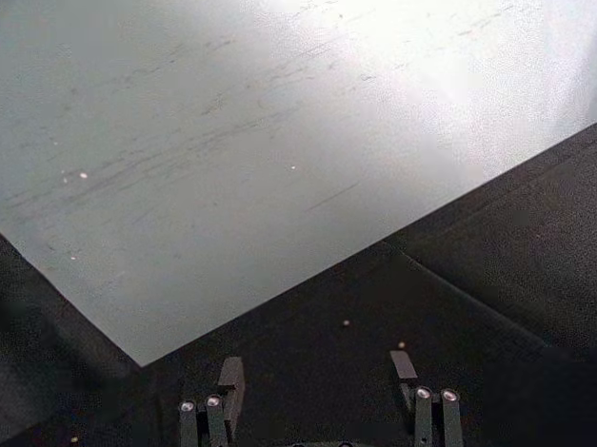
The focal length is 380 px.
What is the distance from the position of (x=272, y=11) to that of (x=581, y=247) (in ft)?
1.776

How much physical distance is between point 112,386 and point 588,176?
563 mm

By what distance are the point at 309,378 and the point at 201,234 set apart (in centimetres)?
43.0

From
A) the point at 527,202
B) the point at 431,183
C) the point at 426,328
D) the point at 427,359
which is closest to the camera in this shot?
the point at 427,359

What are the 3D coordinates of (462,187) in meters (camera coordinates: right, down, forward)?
(0.369, -0.081, 0.839)

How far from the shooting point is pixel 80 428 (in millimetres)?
360

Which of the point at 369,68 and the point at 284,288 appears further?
the point at 284,288

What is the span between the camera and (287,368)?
1.075ft

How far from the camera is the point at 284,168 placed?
0.691m

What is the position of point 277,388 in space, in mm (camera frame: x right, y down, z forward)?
(-17, 137, 312)

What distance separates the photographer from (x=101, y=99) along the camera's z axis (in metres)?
0.565

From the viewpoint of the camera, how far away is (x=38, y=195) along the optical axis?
0.580 m

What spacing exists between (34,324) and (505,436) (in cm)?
59.0

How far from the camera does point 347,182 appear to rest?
741 mm

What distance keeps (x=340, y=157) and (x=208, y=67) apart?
0.284 metres

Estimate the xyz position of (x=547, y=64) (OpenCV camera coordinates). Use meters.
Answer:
(0.547, -0.350, 0.806)

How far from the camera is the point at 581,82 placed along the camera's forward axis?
853 millimetres

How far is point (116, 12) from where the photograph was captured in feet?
1.761

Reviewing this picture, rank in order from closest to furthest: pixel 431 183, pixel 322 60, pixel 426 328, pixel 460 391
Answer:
pixel 460 391 → pixel 426 328 → pixel 322 60 → pixel 431 183

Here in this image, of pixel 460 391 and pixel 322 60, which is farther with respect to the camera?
pixel 322 60

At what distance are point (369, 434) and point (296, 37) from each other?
59.0cm

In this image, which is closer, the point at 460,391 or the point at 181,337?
the point at 460,391

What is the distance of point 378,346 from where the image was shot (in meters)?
0.312
